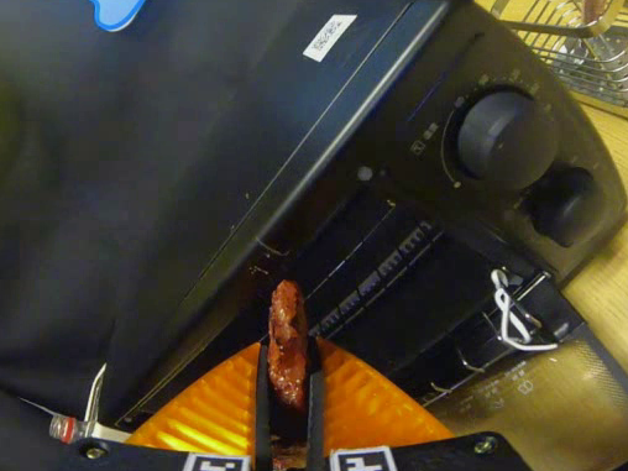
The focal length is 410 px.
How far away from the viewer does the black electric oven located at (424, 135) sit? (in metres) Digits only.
0.12
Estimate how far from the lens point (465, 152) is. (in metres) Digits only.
0.12
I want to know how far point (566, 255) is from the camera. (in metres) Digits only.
0.19
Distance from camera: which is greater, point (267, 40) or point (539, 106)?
point (267, 40)
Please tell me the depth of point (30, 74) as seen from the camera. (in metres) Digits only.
0.36
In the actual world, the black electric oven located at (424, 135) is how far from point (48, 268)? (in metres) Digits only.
0.61
